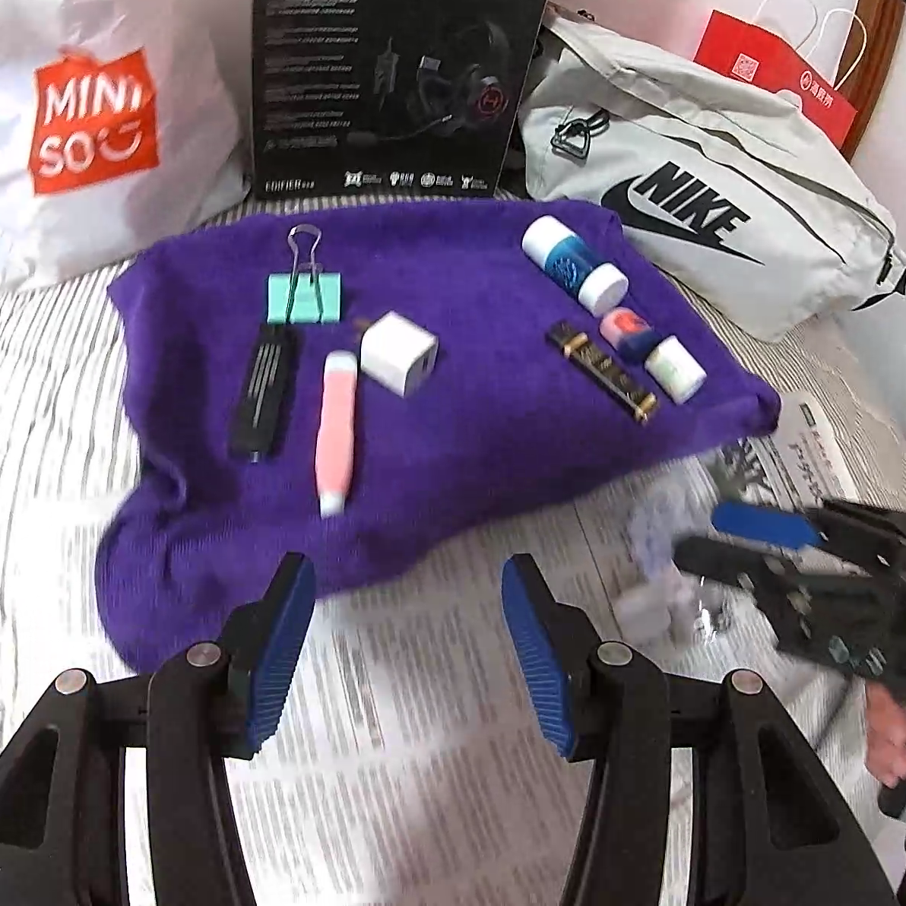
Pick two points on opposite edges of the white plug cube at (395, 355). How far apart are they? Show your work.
Physical size ≈ 3.4 cm
Opposite edges: (378, 383), (415, 324)
Size in pixels = sqrt((415 - 378)^2 + (383 - 324)^2) = 70 px
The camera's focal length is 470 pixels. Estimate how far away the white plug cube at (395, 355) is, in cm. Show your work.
Distance from the camera = focal length * physical size / size in pixels = 470 * 3.4 / 70 = 22.8 cm
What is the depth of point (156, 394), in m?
0.19
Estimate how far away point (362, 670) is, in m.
0.17
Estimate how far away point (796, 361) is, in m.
0.33
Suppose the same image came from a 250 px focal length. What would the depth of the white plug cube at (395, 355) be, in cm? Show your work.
Distance from the camera = focal length * physical size / size in pixels = 250 * 3.4 / 70 = 12.1 cm
